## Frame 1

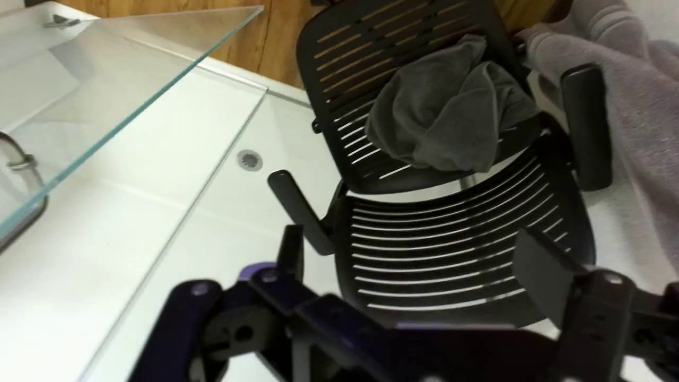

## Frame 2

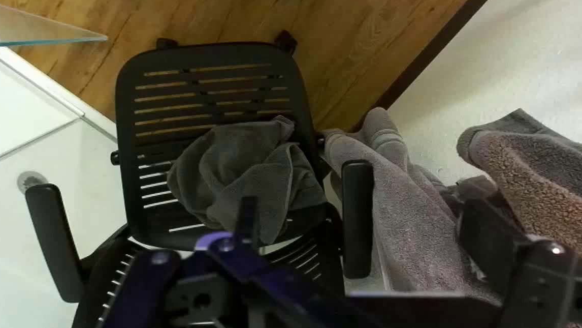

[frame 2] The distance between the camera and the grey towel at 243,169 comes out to 83.3 centimeters.
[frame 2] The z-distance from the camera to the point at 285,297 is 8.5 centimeters.
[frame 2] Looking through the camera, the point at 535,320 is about 7.8 centimeters away.
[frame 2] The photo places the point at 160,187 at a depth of 91.4 centimeters.
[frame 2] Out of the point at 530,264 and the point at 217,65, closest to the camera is the point at 530,264.
